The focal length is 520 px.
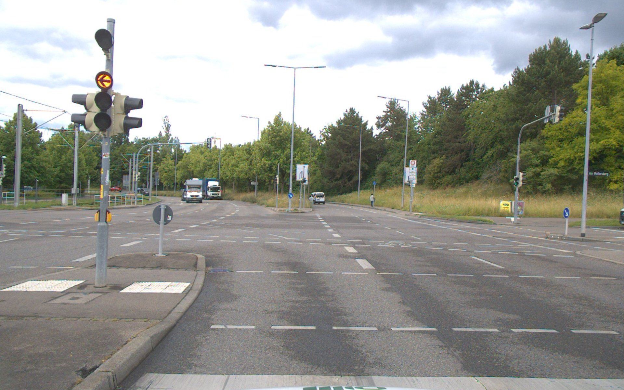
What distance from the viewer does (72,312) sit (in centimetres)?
634

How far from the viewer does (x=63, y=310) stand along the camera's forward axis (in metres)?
6.41

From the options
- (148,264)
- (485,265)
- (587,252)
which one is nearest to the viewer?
(148,264)

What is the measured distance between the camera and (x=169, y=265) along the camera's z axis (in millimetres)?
10278

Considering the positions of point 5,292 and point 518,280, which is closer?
point 5,292

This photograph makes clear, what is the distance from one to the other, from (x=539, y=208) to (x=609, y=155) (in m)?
13.2

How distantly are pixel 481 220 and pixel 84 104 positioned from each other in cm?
3014

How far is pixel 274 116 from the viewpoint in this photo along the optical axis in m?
62.8

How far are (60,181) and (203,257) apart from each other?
73.9 m

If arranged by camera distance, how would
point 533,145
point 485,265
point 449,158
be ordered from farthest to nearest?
1. point 449,158
2. point 533,145
3. point 485,265

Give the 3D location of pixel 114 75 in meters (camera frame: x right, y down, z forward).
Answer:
(-3.10, -1.69, 8.03)

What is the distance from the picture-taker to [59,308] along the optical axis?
6.50 m

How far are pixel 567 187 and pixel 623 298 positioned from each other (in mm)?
44579

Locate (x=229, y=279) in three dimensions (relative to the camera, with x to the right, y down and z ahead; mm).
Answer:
(-1522, 1450, 9150)

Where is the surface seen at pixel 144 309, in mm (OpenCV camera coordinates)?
(-2176, 1408, 6613)

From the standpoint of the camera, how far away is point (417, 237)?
64.7 feet

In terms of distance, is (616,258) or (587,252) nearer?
(616,258)

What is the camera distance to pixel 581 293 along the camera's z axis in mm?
8417

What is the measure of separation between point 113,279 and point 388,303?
14.7 feet

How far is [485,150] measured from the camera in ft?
225

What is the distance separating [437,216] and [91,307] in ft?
107

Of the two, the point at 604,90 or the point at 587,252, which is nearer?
the point at 587,252

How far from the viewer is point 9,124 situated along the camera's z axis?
222 feet
